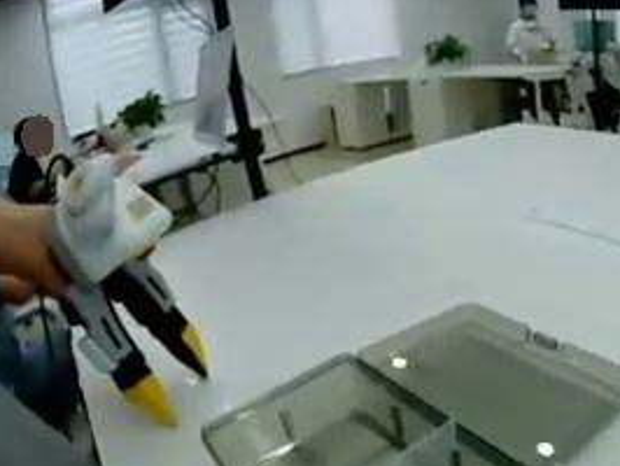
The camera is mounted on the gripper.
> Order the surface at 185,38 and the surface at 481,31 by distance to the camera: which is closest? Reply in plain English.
The closer one is the surface at 185,38.
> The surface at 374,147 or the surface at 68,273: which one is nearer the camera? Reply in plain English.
The surface at 68,273 is the nearer one.
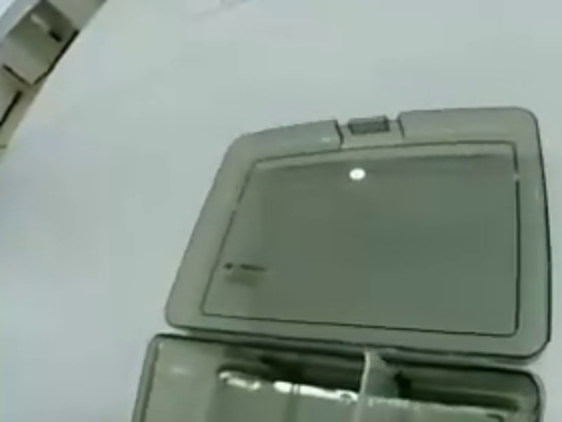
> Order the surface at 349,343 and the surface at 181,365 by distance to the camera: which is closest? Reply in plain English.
The closer one is the surface at 349,343.
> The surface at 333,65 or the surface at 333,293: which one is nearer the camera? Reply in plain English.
The surface at 333,293 is the nearer one.
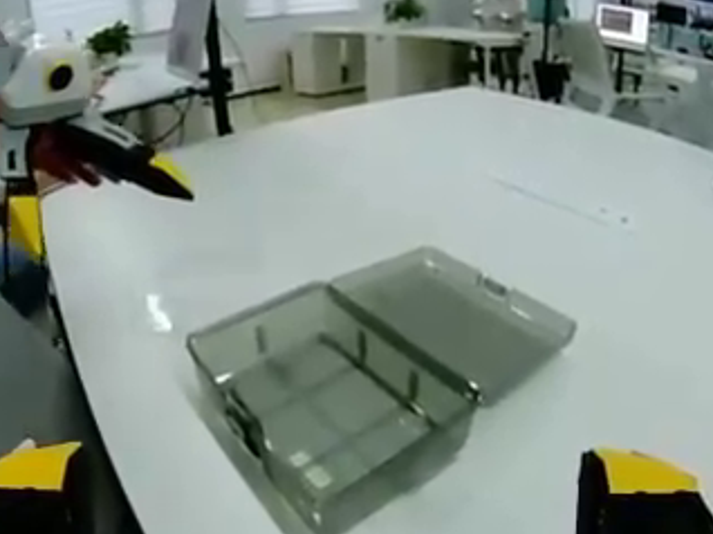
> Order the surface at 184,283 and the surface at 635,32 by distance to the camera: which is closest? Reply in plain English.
The closer one is the surface at 184,283.
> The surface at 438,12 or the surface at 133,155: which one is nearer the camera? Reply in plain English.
The surface at 133,155 is the nearer one.
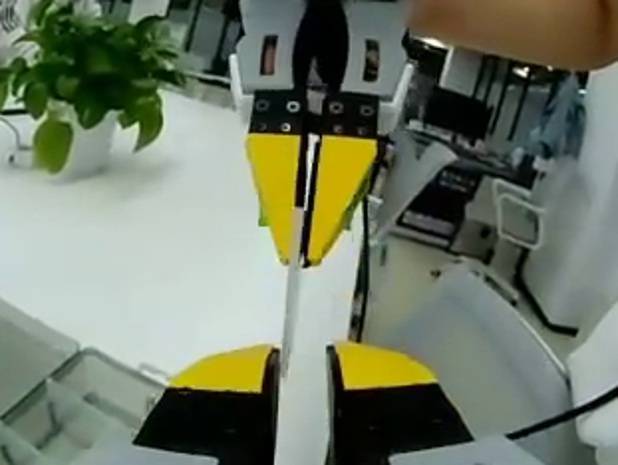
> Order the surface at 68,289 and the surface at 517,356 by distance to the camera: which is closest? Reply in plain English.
The closer one is the surface at 517,356.
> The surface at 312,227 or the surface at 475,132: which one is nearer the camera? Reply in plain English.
The surface at 312,227 is the nearer one.
